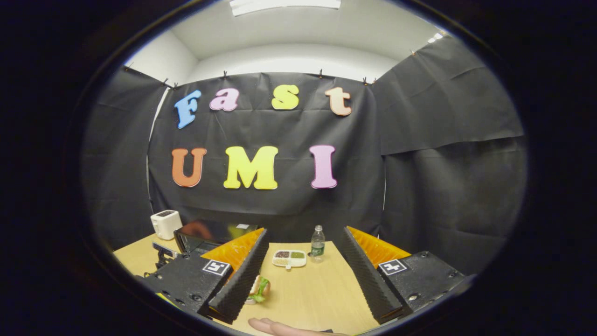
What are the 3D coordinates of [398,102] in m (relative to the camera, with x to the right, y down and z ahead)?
(0.662, -0.528, 0.750)

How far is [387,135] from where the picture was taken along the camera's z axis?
91.0 centimetres

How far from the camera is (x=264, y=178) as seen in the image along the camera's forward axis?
0.919 m

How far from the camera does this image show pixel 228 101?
2.895ft

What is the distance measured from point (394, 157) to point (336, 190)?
48.0 centimetres

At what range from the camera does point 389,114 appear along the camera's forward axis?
2.844 feet

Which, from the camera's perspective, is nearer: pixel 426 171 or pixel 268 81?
pixel 426 171

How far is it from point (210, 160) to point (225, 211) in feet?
1.286

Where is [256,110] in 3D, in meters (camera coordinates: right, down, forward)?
(-0.293, -0.464, 0.913)

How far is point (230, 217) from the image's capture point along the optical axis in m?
0.874

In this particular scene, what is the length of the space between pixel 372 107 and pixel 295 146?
73.4 cm

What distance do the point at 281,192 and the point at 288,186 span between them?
2.53 inches

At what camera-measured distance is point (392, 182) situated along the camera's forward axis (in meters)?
0.884

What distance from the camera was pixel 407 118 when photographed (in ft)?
2.288

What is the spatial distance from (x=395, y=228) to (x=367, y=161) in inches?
22.64

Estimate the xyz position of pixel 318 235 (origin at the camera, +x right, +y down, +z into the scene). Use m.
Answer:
(0.081, 0.319, 0.597)

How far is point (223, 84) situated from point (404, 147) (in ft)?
4.582

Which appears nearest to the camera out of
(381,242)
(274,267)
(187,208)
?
(381,242)

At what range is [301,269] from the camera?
53.6 centimetres

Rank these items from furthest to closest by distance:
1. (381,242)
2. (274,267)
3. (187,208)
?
(187,208) → (274,267) → (381,242)

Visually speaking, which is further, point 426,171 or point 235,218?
point 235,218

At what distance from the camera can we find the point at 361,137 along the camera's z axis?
0.998 m
